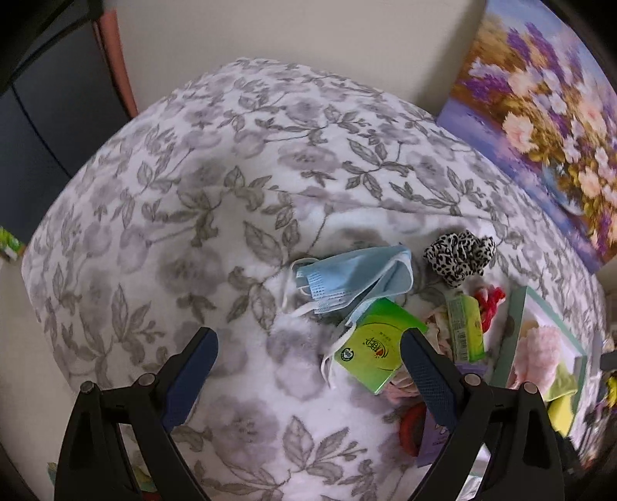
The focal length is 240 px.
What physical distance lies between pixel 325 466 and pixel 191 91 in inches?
24.07

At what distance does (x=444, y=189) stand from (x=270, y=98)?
311 mm

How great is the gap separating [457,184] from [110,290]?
470 mm

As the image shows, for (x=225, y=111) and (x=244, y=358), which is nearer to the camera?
(x=244, y=358)

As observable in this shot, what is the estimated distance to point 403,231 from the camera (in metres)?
0.237

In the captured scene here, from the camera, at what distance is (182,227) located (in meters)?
0.224

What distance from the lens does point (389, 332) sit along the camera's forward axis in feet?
0.558

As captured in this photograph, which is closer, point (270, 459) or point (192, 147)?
point (270, 459)

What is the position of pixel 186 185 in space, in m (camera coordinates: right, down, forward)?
(-0.144, -0.094, 0.245)

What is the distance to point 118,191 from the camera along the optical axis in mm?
238

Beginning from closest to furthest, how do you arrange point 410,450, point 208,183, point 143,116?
point 410,450, point 208,183, point 143,116

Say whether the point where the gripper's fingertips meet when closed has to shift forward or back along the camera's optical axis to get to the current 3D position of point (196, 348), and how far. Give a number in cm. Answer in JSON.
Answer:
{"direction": "back", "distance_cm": 4.2}

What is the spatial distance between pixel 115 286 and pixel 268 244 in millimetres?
178

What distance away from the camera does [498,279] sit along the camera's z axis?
0.232 meters

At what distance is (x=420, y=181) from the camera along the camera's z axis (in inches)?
10.88

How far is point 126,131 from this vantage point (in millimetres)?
289

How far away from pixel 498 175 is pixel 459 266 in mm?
285

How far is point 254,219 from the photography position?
9.14 inches

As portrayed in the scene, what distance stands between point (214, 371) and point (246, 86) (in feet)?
1.512

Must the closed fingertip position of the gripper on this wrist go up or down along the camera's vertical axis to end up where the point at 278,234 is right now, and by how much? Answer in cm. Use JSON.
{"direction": "up", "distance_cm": 6.4}

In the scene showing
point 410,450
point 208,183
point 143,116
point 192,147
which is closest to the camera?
point 410,450

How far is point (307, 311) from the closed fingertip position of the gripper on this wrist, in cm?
7.3

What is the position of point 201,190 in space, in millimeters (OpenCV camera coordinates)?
(-121, -85, 242)

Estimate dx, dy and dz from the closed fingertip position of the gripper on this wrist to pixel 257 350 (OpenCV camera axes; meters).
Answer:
(-0.042, 0.037, 0.057)

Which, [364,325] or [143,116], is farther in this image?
[143,116]

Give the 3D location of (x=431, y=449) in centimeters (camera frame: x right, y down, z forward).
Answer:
(10.3, 15.5, 13.1)

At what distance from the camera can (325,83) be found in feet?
1.189
